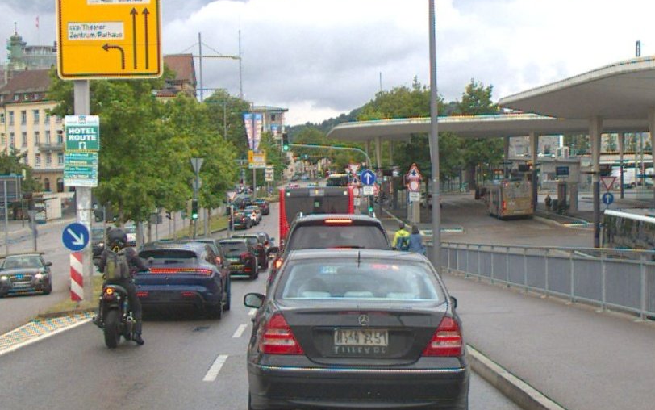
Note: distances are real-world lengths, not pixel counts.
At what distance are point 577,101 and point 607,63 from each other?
1088 centimetres

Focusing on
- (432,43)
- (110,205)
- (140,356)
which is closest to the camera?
(140,356)

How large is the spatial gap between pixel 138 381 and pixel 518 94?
161 ft

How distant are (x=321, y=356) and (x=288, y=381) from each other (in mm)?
290

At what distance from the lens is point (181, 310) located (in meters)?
23.6

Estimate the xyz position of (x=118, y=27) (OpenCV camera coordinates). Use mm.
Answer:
(-4657, -3756, 29097)

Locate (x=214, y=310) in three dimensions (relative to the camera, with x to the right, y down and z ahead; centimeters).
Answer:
(-207, 185, 2403)

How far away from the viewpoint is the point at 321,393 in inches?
358

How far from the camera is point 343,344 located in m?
9.21

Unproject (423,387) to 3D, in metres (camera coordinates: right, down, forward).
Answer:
(0.68, 1.22, 9.11)

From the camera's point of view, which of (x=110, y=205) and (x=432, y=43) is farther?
(x=110, y=205)

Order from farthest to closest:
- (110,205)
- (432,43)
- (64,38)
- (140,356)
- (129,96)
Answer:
(110,205)
(129,96)
(64,38)
(432,43)
(140,356)

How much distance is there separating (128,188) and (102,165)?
102 centimetres

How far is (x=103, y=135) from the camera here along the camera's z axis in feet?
129

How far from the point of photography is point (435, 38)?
23.9 m

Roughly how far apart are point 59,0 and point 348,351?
70.3 ft

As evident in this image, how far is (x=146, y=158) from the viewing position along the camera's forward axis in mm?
39842

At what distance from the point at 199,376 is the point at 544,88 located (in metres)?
41.9

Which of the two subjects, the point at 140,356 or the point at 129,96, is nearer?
the point at 140,356

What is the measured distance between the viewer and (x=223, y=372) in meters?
14.6

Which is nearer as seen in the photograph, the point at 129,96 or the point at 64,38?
the point at 64,38

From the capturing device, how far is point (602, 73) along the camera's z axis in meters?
43.6

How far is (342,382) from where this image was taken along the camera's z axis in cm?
917
